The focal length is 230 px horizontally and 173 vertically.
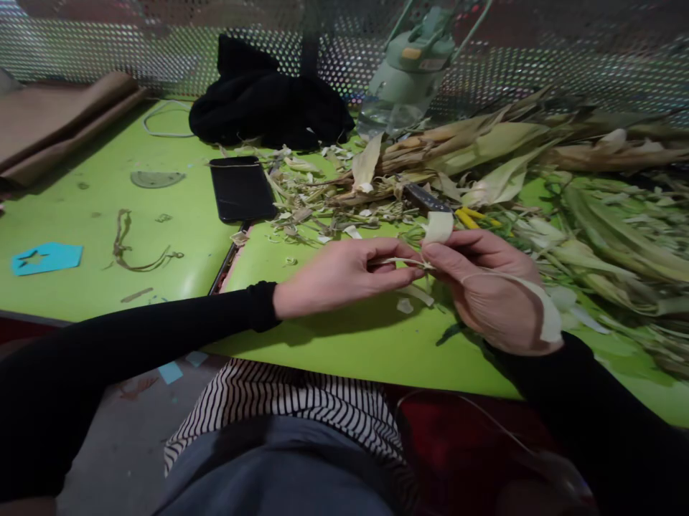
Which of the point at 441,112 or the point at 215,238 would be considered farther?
the point at 441,112

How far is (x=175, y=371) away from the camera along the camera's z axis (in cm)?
78.8

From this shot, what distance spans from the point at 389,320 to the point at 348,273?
0.118m

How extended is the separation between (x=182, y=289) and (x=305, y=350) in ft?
0.528

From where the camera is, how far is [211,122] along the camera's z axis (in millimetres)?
334

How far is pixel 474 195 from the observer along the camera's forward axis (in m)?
0.362

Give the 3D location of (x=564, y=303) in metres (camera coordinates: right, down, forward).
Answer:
(0.236, 0.067, 0.315)

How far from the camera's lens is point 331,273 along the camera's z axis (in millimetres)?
177

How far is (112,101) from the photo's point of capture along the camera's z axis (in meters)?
0.317

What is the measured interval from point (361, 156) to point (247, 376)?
1.819 feet

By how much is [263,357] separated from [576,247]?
412 millimetres

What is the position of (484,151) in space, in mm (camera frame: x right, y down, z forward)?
(191, -201, 375)

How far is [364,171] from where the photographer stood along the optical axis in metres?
0.317

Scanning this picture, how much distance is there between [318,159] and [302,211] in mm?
166

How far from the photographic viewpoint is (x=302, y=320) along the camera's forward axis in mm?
228

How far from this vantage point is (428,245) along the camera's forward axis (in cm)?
20.1

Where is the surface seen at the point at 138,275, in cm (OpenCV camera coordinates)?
(-24.0, 2.8, 22.0)

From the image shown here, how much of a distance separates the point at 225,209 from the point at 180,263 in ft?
2.185

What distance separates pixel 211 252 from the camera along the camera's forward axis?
0.831 ft
